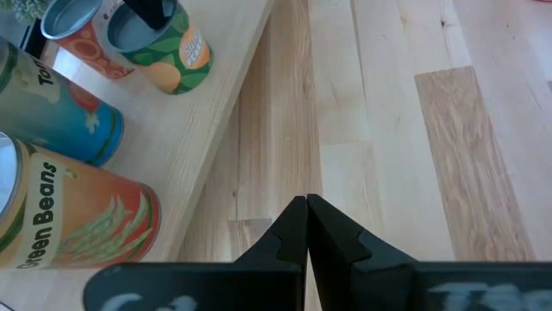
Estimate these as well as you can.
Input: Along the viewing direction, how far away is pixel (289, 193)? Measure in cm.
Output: 23.7 centimetres from the camera.
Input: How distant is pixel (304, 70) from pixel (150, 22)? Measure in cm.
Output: Around 13.9 centimetres.
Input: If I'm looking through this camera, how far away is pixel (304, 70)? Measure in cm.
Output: I'd say 27.4 centimetres.
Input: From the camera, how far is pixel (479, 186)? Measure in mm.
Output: Maybe 201 millimetres.
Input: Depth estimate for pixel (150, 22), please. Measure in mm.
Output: The depth is 210 millimetres.
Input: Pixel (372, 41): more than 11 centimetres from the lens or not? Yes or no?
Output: yes
